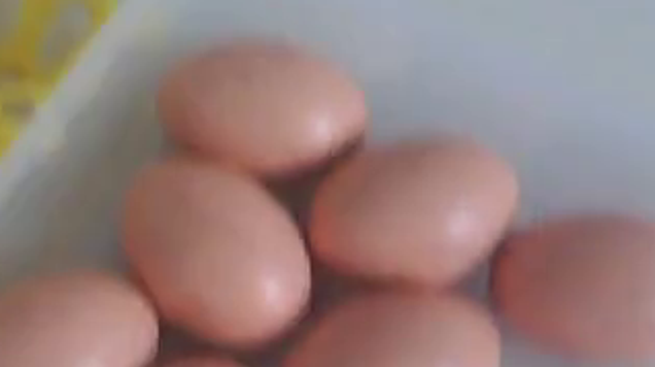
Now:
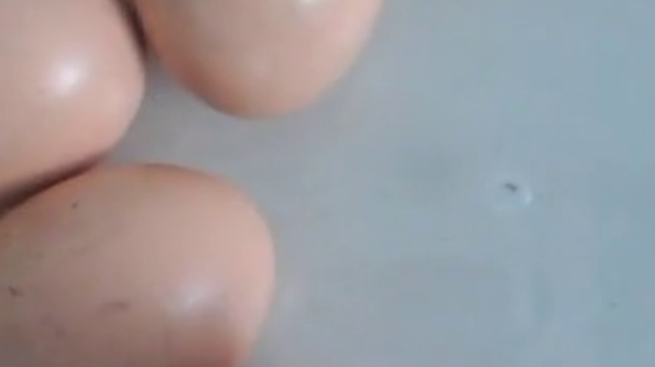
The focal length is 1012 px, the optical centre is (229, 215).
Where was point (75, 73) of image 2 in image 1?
out of view
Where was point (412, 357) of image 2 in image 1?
out of view
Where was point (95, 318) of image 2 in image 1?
out of view
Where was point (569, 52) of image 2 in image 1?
out of view
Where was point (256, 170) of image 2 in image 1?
out of view
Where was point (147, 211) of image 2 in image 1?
out of view
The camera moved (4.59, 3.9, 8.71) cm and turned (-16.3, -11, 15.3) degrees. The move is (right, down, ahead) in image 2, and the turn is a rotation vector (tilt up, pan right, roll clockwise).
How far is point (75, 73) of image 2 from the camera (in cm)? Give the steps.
Same point in image 1: out of view, so can't triangulate
Estimated depth ≈ 15.4 cm
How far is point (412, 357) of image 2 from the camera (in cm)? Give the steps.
Same point in image 1: out of view, so can't triangulate
Estimated depth ≈ 18.1 cm
